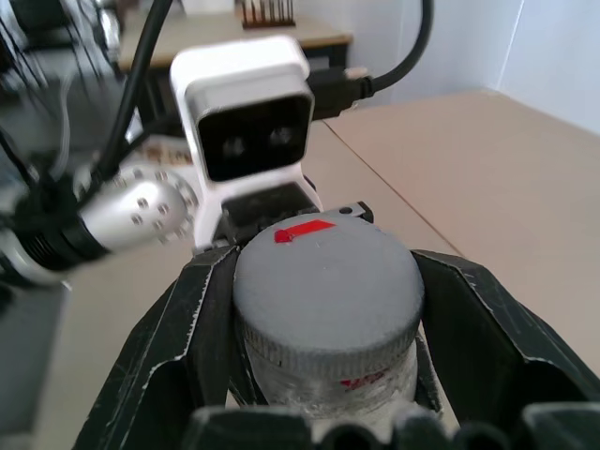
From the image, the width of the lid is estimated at 4.4 cm.
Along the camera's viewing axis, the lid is 8.7 cm out.
